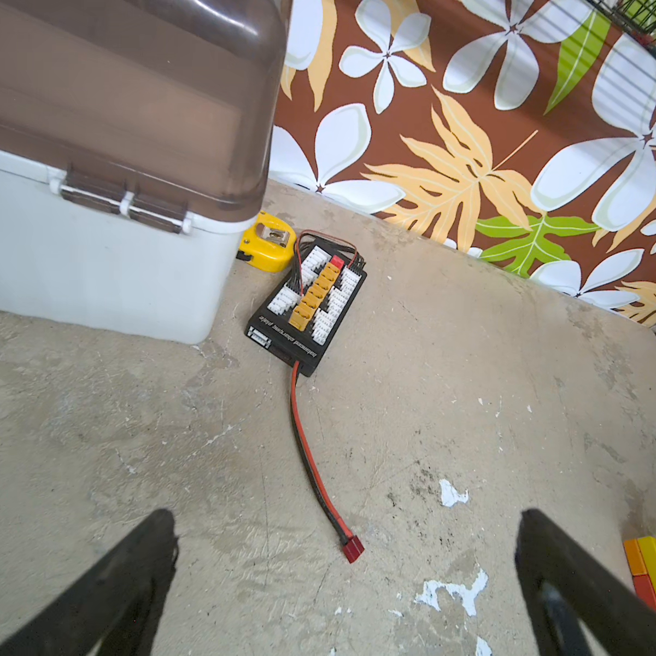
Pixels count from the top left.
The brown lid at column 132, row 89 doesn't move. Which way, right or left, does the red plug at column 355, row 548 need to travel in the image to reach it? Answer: left
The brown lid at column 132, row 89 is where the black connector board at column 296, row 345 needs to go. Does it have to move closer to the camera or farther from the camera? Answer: closer
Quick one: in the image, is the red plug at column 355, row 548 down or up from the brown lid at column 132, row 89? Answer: down
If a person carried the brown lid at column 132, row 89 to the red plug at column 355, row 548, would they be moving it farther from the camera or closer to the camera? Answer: farther
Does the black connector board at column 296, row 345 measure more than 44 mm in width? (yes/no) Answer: yes
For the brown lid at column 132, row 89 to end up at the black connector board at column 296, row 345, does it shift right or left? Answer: right
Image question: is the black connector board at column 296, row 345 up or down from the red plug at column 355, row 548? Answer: up
